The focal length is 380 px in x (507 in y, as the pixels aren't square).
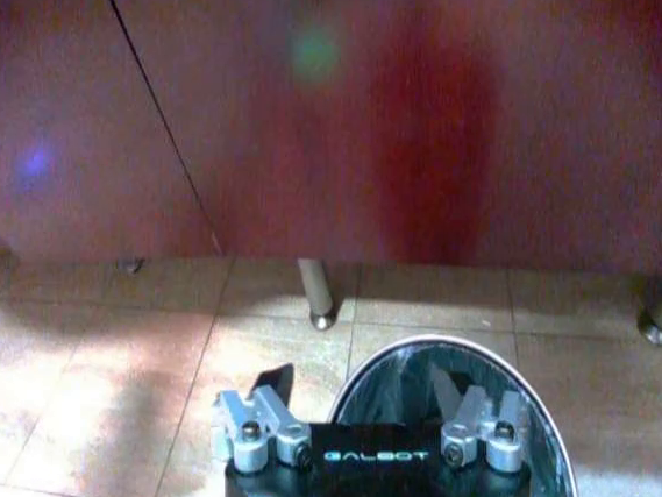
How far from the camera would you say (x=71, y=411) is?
73.3cm

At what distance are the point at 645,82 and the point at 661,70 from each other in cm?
1.3

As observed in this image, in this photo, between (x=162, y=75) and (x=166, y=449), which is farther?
(x=166, y=449)

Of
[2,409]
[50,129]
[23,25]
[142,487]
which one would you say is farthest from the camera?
[2,409]

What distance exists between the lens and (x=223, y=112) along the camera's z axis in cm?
45.3

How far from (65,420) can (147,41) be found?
59.7 cm

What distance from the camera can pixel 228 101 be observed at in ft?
1.46

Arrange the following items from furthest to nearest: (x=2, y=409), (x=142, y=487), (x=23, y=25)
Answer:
1. (x=2, y=409)
2. (x=142, y=487)
3. (x=23, y=25)

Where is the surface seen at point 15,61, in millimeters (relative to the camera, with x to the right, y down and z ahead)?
(-375, -167, 465)

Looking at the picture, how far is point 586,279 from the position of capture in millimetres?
682

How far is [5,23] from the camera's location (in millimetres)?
440

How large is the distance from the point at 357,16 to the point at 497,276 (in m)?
0.51

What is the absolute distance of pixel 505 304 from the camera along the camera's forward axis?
684 millimetres

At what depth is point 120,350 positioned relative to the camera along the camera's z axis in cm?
78.8

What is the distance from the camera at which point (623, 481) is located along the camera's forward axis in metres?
0.51

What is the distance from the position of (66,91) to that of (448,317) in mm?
631

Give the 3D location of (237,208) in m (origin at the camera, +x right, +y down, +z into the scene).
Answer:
(-0.133, -0.042, 0.545)

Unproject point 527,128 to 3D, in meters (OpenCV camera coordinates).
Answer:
(0.208, -0.095, 0.395)

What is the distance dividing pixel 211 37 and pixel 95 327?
64.7 cm

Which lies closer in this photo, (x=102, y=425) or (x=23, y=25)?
(x=23, y=25)

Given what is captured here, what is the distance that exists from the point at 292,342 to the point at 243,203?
0.27m

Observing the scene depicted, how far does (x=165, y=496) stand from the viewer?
0.62 m

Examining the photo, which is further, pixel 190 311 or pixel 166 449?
pixel 190 311
